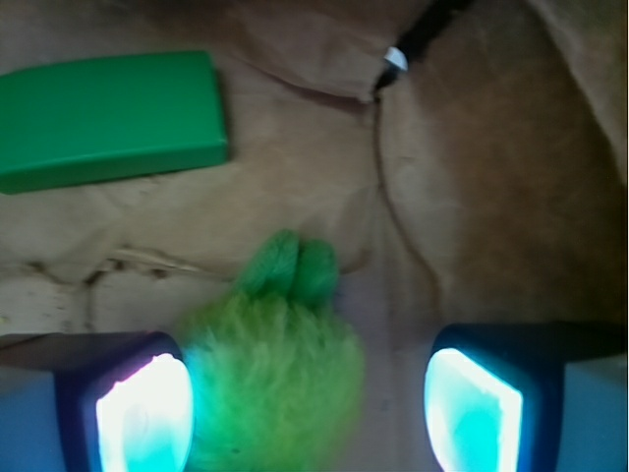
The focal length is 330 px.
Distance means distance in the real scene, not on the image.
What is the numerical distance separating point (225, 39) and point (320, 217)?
6.4 centimetres

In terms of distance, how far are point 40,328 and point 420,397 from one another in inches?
4.47

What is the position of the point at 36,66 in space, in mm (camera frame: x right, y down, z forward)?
(-80, -53, 89)

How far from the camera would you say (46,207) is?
0.091 metres

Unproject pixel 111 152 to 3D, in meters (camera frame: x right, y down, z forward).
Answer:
(-0.049, -0.023, 0.083)

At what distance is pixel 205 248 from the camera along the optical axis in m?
0.092

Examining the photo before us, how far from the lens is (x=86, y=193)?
95 millimetres

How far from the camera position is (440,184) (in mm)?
93

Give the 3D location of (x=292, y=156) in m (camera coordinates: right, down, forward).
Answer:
(-0.002, -0.027, 0.103)

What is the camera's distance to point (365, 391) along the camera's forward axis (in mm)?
96

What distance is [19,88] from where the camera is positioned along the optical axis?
0.265 feet

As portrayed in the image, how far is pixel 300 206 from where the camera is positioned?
0.322 feet

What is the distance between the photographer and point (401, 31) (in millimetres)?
85

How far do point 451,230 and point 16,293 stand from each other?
12.9cm

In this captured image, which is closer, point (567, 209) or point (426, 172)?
point (567, 209)

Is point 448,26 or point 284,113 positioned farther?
point 284,113

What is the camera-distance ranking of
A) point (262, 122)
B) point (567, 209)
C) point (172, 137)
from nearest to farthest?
point (567, 209), point (172, 137), point (262, 122)

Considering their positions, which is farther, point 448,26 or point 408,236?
point 408,236

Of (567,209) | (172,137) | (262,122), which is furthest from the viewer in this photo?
(262,122)

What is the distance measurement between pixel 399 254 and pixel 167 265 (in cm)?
7.0

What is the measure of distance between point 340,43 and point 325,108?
0.071 feet

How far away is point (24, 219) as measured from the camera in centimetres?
8.8

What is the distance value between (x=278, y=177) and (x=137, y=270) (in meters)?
0.050
